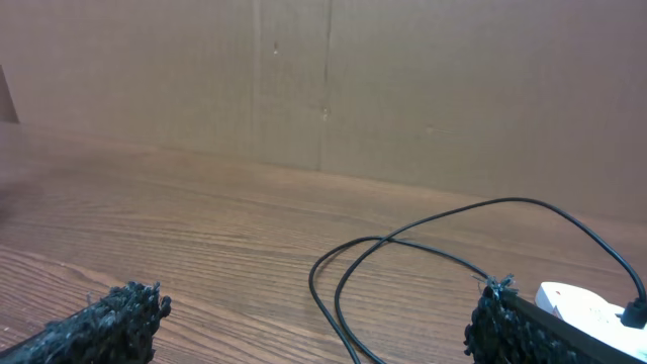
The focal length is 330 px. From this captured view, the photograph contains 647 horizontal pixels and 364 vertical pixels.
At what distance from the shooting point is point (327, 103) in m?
0.608

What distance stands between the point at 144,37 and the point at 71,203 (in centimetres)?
36.4

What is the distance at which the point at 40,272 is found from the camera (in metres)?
0.361

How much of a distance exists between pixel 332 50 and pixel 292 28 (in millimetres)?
80

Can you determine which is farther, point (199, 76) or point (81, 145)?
point (81, 145)

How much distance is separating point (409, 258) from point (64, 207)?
0.506 m

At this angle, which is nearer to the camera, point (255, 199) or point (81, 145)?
point (255, 199)

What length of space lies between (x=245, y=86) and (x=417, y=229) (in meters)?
0.416

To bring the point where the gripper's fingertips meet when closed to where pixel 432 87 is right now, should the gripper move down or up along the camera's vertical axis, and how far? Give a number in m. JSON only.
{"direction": "up", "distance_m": 0.190}

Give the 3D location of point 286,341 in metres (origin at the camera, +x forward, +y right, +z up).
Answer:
(0.298, -0.031, -0.146)

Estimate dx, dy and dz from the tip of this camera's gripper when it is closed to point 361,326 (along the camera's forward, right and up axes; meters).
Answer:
(0.222, 0.040, -0.106)

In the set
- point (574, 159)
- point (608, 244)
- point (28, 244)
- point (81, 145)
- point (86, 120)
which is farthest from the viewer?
point (86, 120)

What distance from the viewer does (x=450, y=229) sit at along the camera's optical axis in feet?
1.592

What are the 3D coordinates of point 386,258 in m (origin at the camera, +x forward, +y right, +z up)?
(0.415, 0.083, -0.098)

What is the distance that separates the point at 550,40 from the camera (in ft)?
1.562

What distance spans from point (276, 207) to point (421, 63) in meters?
0.333

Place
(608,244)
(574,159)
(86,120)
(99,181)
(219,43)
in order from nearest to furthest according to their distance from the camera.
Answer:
(608,244) < (574,159) < (99,181) < (219,43) < (86,120)

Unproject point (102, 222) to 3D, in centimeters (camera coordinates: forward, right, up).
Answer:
(45.5, -30.5, -6.0)

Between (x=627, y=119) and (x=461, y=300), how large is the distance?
0.399 metres

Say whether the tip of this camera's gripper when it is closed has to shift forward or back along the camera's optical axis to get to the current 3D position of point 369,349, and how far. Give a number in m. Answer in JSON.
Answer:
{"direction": "forward", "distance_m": 0.199}

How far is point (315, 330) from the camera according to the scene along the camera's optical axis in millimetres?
311

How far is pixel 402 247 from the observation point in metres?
0.439

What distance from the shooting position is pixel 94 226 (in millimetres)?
444

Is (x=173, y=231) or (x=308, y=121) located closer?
(x=173, y=231)

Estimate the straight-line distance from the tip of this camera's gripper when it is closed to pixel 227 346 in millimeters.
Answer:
239

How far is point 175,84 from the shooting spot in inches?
26.75

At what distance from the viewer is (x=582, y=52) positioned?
47.0 cm
